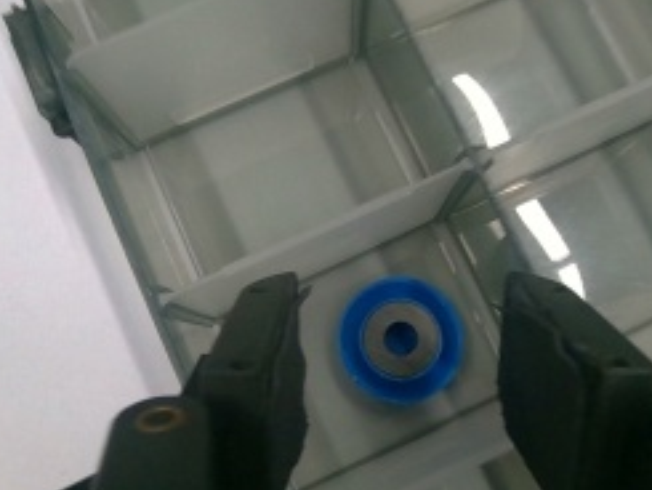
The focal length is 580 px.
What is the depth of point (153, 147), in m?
0.148
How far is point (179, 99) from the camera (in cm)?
13.5
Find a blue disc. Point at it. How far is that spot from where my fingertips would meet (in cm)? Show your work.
Where the fingertips would meet: pixel (396, 315), depth: about 11.2 cm
Blue disc: pixel (400, 326), depth: about 13.3 cm
Ahead = object depth - fingertip depth = 13.3 - 11.2 = 2.1 cm
Right of the fingertips: about 0.3 cm
Down from the fingertips: about 0.4 cm
Straight-line distance = sqrt(ahead^2 + right^2 + down^2) = sqrt(2.1^2 + 0.3^2 + 0.4^2) = 2.2 cm
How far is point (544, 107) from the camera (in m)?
0.153
